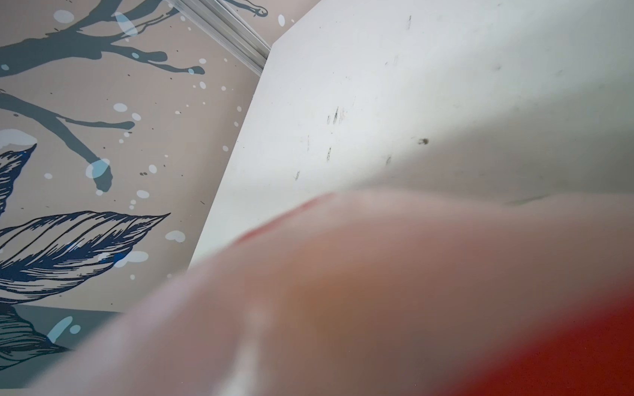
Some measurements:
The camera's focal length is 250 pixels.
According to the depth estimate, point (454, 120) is 14 cm from the camera.
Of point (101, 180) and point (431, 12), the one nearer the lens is point (431, 12).
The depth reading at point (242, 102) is 50 cm.
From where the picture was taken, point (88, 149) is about 35 cm away.
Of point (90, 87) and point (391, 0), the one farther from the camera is point (90, 87).
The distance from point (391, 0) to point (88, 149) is 41 cm.
